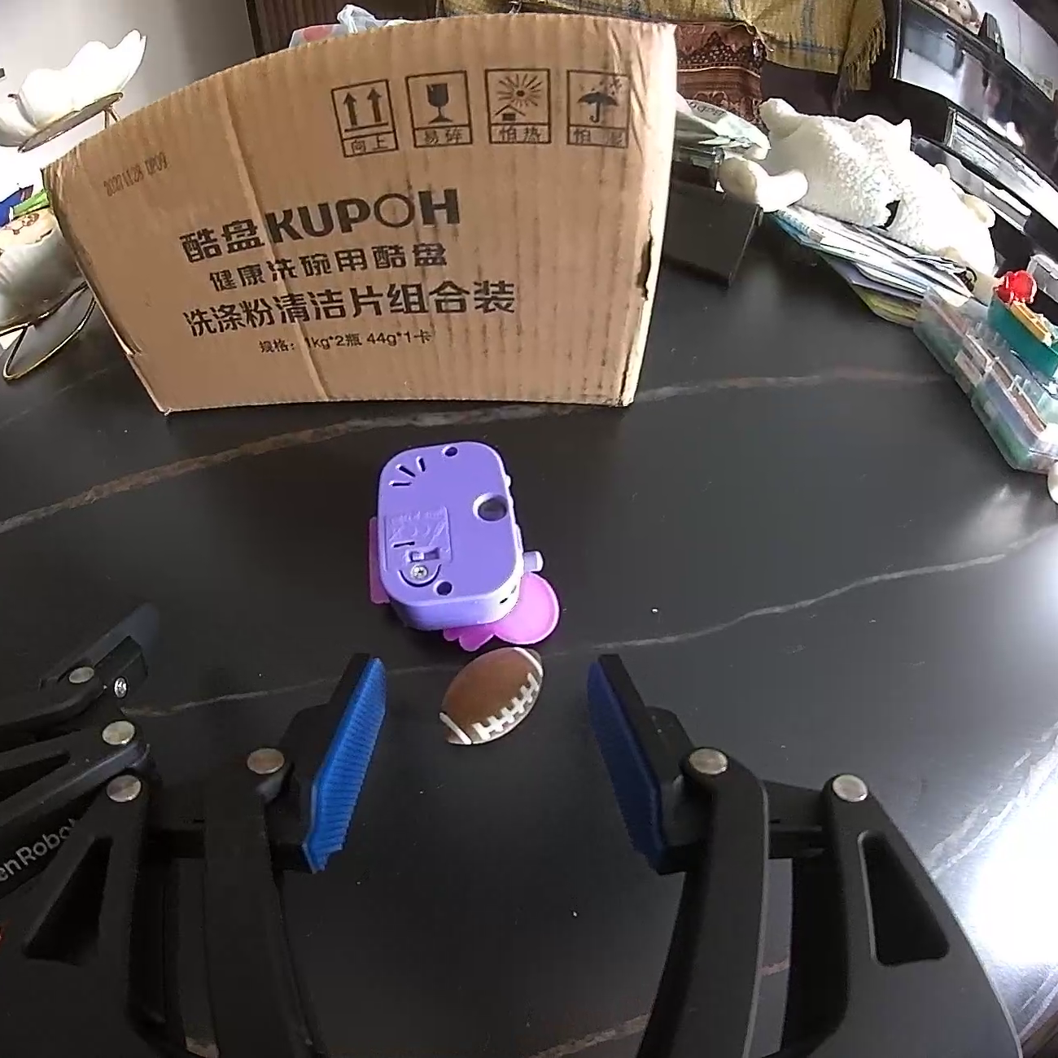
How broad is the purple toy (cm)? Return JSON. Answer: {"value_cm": 4.0}
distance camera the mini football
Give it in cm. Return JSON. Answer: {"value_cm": 12.1}
